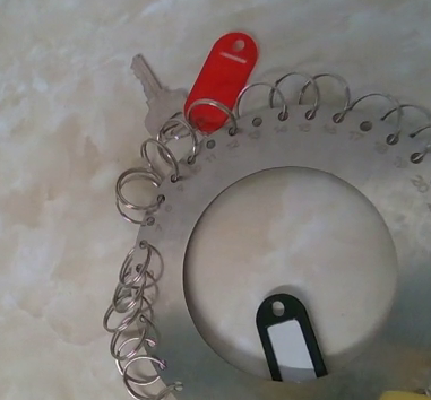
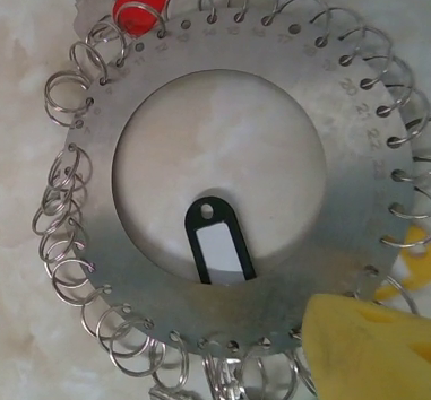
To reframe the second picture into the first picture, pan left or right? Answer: Left
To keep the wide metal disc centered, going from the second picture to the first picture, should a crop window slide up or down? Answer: Down
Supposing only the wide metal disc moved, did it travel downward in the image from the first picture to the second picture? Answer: No
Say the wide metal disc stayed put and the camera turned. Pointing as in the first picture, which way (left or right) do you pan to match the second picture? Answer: Right
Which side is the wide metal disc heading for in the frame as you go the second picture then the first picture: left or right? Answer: Right
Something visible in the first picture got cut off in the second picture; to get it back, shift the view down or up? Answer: Up
